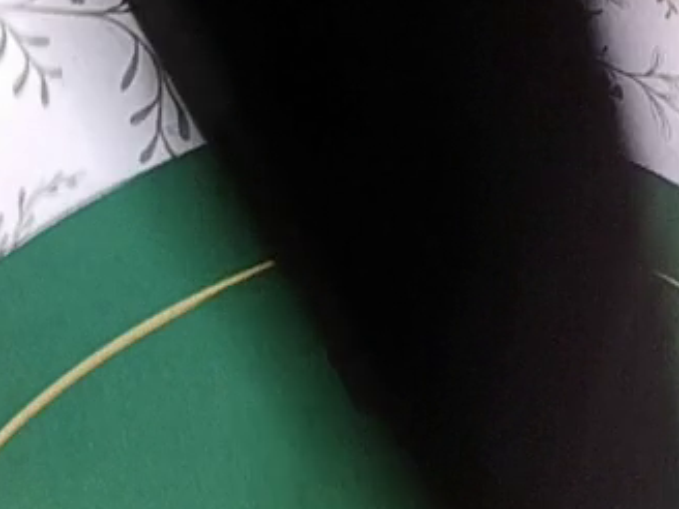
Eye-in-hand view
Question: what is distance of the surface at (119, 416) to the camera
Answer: 173 mm

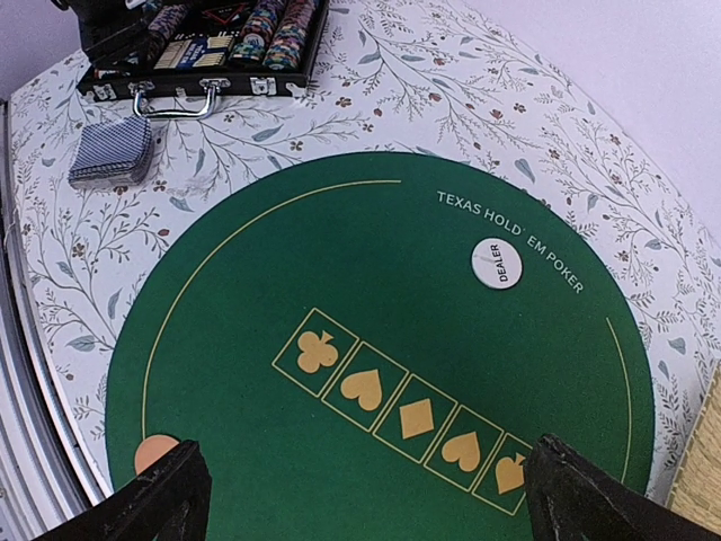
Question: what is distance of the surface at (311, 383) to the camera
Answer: 271 mm

